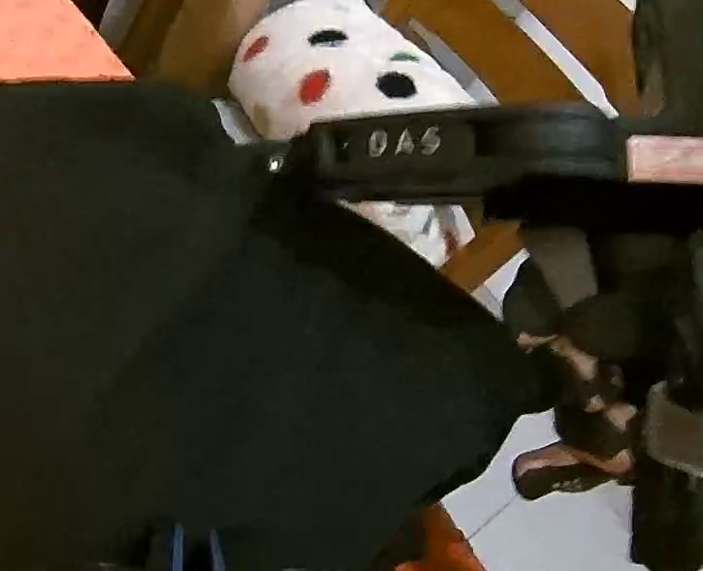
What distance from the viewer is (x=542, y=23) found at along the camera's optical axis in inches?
32.26

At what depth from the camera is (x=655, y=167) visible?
189 millimetres

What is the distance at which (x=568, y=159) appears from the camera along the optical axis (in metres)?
0.186

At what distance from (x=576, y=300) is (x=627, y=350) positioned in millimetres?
24

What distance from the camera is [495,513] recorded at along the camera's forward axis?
1286mm

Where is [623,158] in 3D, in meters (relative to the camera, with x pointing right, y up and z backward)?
(0.077, 0.036, -0.190)

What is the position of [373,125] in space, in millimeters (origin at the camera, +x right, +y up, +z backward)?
(7, 45, -200)

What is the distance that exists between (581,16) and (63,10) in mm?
617

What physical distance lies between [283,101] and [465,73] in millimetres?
277

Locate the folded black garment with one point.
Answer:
(86, 310)

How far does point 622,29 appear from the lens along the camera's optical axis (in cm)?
74.1

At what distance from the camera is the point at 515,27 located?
2.781 ft

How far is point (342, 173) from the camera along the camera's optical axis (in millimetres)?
205

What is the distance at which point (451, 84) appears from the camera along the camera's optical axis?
768 millimetres

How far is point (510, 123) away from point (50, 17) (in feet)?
0.941
